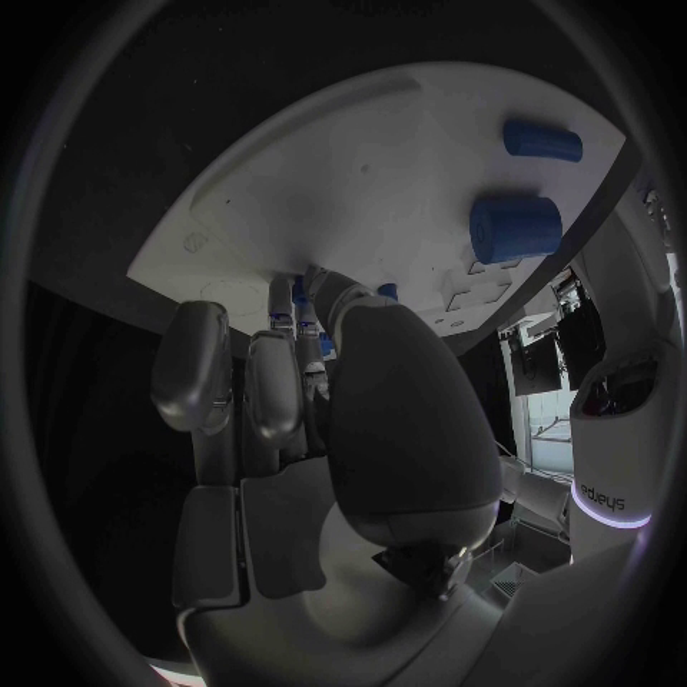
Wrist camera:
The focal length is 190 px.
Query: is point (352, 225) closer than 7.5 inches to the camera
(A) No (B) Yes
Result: (B)
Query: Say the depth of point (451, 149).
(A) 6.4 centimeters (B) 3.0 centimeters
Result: (A)
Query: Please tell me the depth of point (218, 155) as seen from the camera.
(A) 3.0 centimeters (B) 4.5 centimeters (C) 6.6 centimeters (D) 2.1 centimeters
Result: (C)
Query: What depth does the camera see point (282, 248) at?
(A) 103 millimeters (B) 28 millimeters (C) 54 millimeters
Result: (A)
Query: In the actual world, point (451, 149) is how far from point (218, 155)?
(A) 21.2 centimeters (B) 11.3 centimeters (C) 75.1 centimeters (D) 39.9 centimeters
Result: (B)
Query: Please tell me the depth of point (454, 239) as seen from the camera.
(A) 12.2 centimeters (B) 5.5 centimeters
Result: (A)
